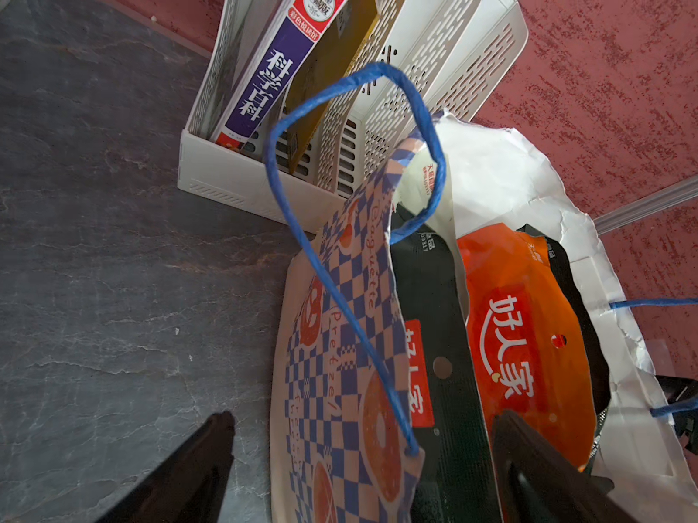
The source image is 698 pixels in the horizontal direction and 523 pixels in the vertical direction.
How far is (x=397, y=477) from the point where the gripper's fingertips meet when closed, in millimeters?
31

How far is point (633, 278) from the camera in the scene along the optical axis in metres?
0.699

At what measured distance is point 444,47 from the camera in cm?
36.4

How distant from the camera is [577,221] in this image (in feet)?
0.801

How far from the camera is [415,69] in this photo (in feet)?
1.384

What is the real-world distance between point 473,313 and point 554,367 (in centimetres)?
6.4

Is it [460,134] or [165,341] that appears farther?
[165,341]

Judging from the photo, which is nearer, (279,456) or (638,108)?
(279,456)

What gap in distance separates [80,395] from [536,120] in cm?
73.2

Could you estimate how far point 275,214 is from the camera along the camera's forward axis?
1.269 feet

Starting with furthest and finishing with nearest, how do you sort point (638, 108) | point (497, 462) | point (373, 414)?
point (638, 108) > point (373, 414) > point (497, 462)

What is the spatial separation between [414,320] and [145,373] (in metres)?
0.266

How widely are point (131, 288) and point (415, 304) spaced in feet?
0.938

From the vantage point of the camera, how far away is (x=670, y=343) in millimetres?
617

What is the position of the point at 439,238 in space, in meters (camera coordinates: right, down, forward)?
(0.049, -0.011, 0.155)

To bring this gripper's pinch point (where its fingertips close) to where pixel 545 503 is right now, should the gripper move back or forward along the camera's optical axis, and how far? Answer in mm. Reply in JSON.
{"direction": "back", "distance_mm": 28}

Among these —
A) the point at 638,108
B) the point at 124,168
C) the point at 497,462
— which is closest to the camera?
the point at 497,462

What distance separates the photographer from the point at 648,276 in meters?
0.675

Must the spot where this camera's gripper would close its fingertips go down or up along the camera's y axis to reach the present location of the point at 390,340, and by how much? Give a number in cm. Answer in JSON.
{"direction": "up", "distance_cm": 2.0}

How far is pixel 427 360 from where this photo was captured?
14.1 centimetres

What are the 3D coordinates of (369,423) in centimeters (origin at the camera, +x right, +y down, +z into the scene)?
(1.0, 6.8, 13.1)

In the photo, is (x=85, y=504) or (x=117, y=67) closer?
(x=85, y=504)

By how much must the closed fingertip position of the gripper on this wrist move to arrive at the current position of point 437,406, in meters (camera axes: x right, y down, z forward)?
(0.036, 0.013, 0.039)

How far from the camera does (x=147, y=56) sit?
0.390 metres

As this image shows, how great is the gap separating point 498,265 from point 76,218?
1.274 feet

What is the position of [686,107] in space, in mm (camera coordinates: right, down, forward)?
(602, -257, 489)

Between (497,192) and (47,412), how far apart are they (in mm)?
399
